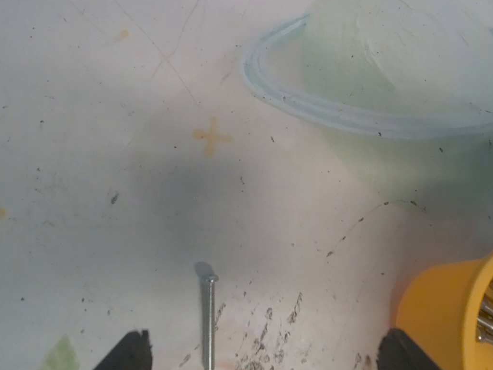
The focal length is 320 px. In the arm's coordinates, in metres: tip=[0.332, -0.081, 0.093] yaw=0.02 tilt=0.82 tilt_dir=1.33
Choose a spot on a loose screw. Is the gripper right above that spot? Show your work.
Loose screw: pixel (211, 324)
Spot straight below the gripper: (220, 303)
Offset right in the image ≈ -0.005 m
Offset up in the image ≈ -0.009 m
Image right, in the arm's axes = (cos(yaw), sin(yaw)) = (cos(0.02), sin(0.02)) = (1.000, 0.020)
Image up, in the arm's axes = (-sin(yaw), cos(yaw)) = (-0.020, 1.000)
Move = offset right × image right + offset up × image up = -0.005 × (1.000, 0.020) + (-0.009) × (-0.020, 1.000) = (-0.005, -0.009) m
Target = tip + move = (0.332, -0.081) + (-0.005, -0.009) = (0.327, -0.090) m
Length of the move = √((-0.005)² + (-0.009)²) = 0.010 m
Lined up (within 0.02 m)? 0.010 < 0.02, so yes
